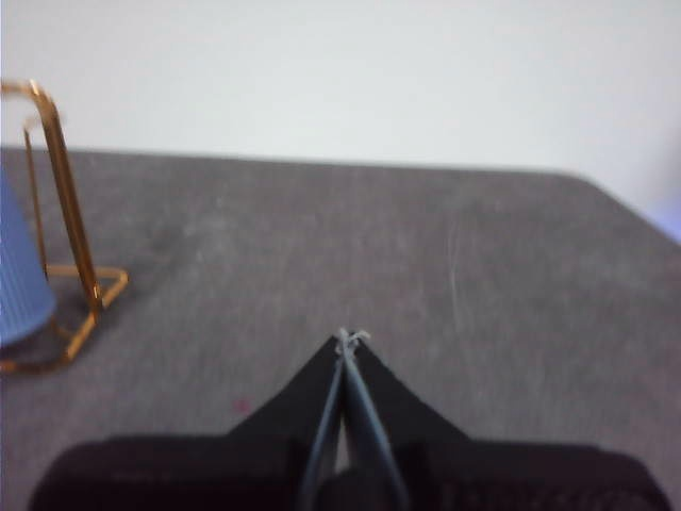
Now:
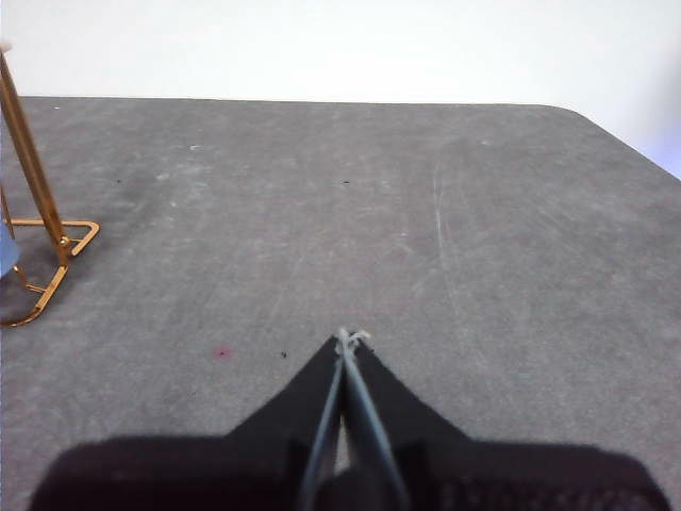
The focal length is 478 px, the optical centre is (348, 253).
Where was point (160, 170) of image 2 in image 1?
[187, 225]
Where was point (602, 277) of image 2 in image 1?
[615, 344]
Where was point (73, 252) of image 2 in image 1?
[103, 301]
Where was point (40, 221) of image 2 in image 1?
[74, 269]
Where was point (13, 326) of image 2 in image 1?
[43, 371]
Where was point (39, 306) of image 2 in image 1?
[68, 352]
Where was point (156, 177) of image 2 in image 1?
[184, 231]
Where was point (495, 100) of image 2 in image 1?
[508, 165]
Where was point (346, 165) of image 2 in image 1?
[364, 224]
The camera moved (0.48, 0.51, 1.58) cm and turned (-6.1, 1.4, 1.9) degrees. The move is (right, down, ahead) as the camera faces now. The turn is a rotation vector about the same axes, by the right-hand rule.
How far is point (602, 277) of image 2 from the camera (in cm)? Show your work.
Match in image 1: (615, 344)
Lens distortion: small
Corrected for the turn = (615, 344) rotated by (6.1, -1.4, -1.9) degrees = (598, 283)
Disparity in y = 283 - 277 = 6 px, too small to triangulate
Depth ≈ 37.3 cm
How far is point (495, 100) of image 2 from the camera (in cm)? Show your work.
Match in image 1: (508, 165)
Lens distortion: small
Corrected for the turn = (508, 165) rotated by (6.1, -1.4, -1.9) degrees = (495, 107)
Disparity in y = 107 - 100 = 7 px, too small to triangulate
Depth ≈ 75.0 cm
